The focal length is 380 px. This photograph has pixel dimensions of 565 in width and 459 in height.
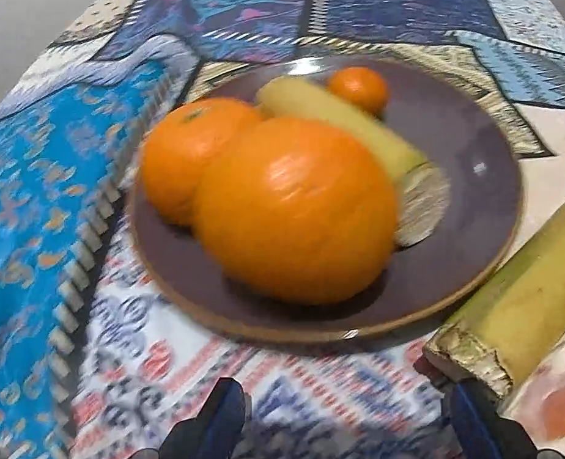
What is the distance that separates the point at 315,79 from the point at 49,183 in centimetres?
17.1

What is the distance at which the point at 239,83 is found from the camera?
0.23 meters

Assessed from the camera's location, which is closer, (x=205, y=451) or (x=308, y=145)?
(x=205, y=451)

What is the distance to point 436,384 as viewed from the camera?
0.387 feet

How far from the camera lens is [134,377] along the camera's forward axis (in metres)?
0.14

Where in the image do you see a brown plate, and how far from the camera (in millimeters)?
[477,138], 175 millimeters

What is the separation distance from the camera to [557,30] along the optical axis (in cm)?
31.9

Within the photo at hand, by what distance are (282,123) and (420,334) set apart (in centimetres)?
9.1

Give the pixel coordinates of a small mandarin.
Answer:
(358, 89)

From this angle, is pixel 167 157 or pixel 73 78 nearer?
pixel 167 157

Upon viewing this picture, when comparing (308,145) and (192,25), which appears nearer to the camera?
(308,145)

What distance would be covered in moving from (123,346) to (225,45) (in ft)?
0.85

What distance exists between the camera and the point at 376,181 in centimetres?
10.8

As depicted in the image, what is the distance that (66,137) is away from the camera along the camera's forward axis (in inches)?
8.46

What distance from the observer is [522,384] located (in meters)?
0.10

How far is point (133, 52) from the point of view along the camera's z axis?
0.905 ft

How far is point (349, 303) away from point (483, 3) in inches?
16.83

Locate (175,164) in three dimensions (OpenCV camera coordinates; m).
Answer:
(-0.043, -0.027, 0.146)

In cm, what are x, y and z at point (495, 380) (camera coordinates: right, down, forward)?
(6.4, 4.5, 9.3)
